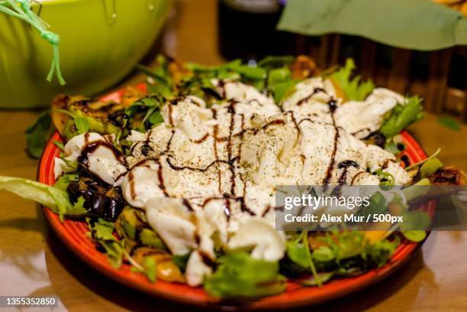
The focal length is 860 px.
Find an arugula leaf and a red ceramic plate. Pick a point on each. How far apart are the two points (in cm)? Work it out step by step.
Arugula leaf: at (245, 277), depth: about 51.9 cm
Red ceramic plate: at (199, 294), depth: about 53.4 cm
Offset in the image plane: about 3.1 cm
Depth offset = 53.4 - 51.9 = 1.5 cm
Total distance = sqrt(offset in the image plane^2 + depth offset^2) = sqrt(3.1^2 + 1.5^2) = 3.4 cm
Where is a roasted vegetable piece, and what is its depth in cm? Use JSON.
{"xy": [84, 114], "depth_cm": 67.8}
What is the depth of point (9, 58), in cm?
69.6
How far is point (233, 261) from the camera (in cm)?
53.0
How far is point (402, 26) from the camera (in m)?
0.754
